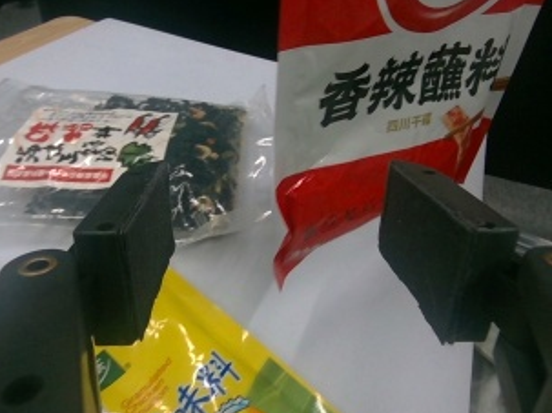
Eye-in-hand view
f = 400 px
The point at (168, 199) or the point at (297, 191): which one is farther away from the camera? The point at (297, 191).
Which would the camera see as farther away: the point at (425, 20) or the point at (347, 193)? The point at (347, 193).
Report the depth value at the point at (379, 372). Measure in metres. Approx. 0.221 metres.
